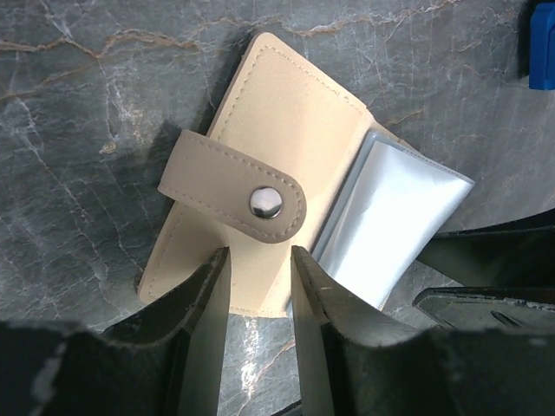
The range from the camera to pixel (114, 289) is 5.1 in.
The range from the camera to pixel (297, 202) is 4.7 in.
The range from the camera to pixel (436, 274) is 11.0 in.
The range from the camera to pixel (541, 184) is 13.6 in.
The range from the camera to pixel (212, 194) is 4.7 in.
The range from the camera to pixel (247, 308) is 6.6 in.
